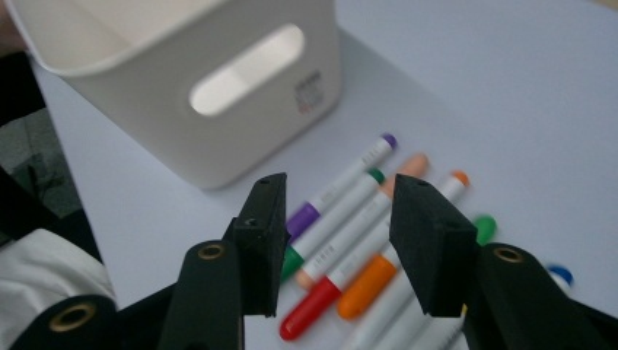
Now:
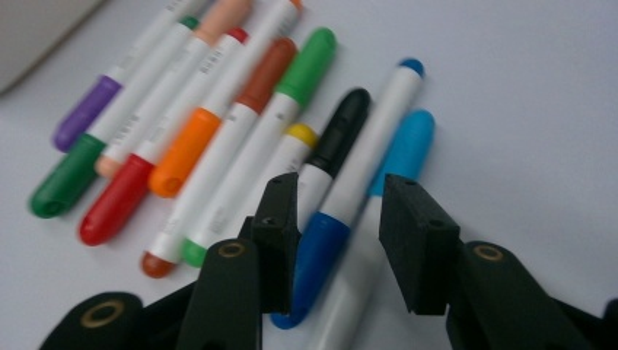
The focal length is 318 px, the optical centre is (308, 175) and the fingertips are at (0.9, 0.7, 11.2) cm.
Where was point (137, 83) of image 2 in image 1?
[332, 218]
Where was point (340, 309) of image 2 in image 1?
out of view
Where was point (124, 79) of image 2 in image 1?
[323, 210]
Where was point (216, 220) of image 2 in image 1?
out of view
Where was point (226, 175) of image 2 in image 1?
[395, 319]
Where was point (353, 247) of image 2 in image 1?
out of view
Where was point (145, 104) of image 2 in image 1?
[337, 237]
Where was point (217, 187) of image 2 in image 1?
[389, 328]
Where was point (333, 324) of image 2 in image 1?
out of view
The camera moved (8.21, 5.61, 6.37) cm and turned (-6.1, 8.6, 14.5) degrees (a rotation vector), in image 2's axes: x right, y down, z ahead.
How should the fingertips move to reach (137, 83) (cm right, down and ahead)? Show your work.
Match in image 1: (332, 218)
Lens distortion: small
With the camera's turn undone = (332, 218) rotated by (6.1, -8.6, -14.5) degrees = (290, 183)
Parallax in x = 290 − 137 = 153 px
Pixels from centre = 290 − 308 = -18 px
Depth = (focal length × move right − pixels from centre × move ahead) / parallax = (318 × 8.21 − (-18) × 6.37) / 153 = (2610.78 − (-114.66)) / 153 = 2725.44 / 153 = 17.8 cm
Right of the camera = (x − centre x) × depth / focal length = (137 − 308) × 17.8 / 318 = -9.6 cm
Down from the camera = (y − centre y) × depth / focal length = (83 − 175) × 17.8 / 318 = -5.1 cm
Offset = (right, down, depth) − fingertips = (-9.6, -5.1, 17.8) − (0.9, 0.7, 11.2) = (-10.5, -5.8, 6.6) cm
Would closing now pinch that exact spot? no
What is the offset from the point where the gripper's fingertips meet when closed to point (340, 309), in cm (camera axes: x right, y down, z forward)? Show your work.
Match in image 1: out of view, so can't triangulate
Depth ≈ 12.2 cm
Right of the camera = (x − centre x) × depth / focal length = (340 − 308) × 12.2 / 318 = 1.2 cm
Down from the camera = (y − centre y) × depth / focal length = (309 − 175) × 12.2 / 318 = 5.1 cm
Offset = (right, down, depth) − fingertips = (1.2, 5.1, 12.2) − (0.9, 0.7, 11.2) = (0.3, 4.4, 1.0) cm
Would closing now pinch that exact spot? no
